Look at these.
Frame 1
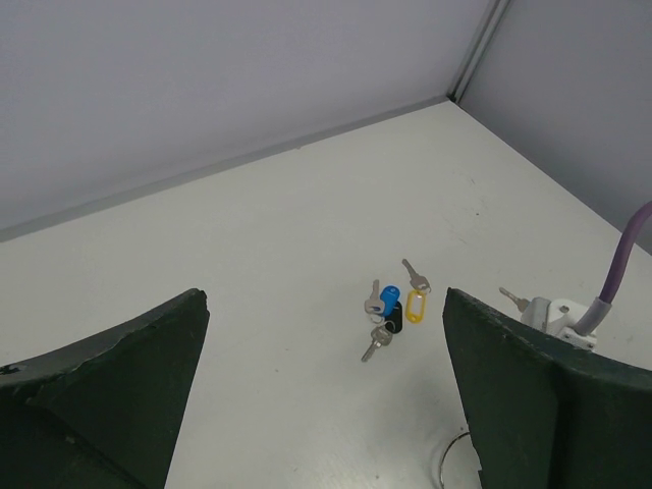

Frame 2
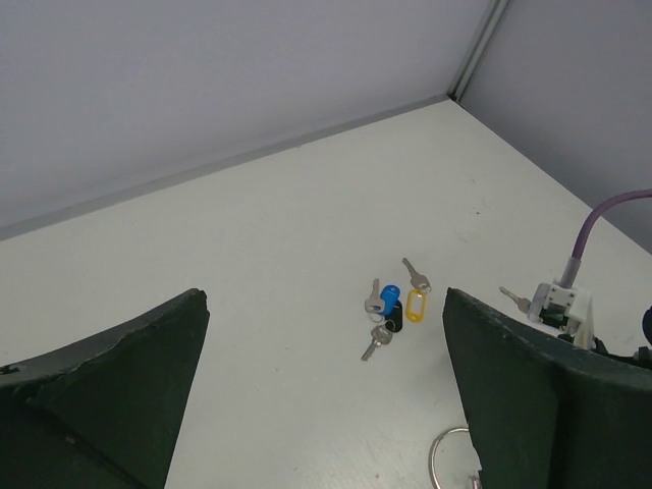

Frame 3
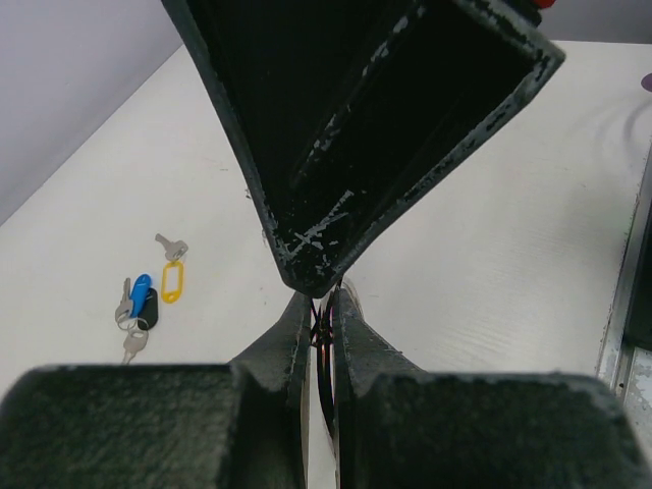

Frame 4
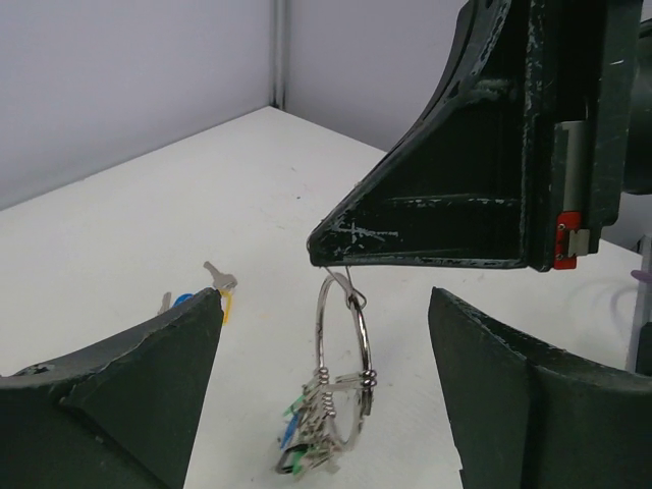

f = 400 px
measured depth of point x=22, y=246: 0.464 meters.
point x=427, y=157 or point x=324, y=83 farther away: Point x=324, y=83.
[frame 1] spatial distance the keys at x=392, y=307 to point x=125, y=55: 0.422 meters.
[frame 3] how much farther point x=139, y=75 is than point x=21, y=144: 0.117 meters.
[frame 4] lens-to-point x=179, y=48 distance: 0.640 meters.
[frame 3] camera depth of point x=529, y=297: 0.312 meters.
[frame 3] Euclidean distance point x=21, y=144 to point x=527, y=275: 0.676 meters.
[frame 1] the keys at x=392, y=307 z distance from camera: 0.507 meters.
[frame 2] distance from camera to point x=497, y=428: 0.100 meters.
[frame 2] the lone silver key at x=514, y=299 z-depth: 0.554 meters.
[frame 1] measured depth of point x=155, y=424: 0.104 meters.
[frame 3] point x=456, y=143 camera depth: 0.076 meters.
